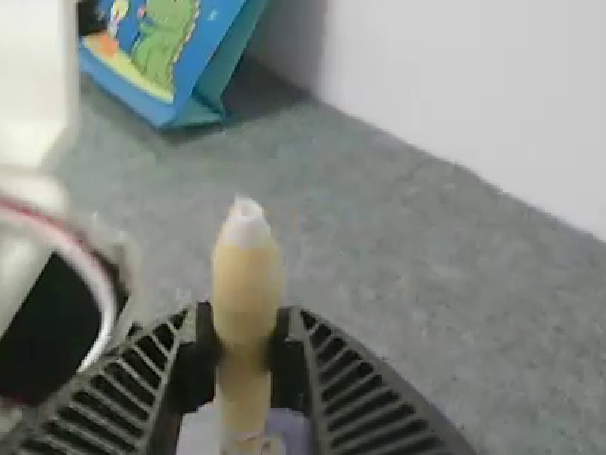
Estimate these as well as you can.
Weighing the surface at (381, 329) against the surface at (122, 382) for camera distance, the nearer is the surface at (122, 382).
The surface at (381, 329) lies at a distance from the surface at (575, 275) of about 141 millimeters.
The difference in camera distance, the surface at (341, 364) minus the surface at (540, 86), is -392 millimeters.
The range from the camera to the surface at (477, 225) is 494 millimeters.
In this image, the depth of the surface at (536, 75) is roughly 501 millimeters.
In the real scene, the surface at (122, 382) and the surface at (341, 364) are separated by 34 millimeters, point to point.
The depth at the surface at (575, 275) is 457 millimeters.
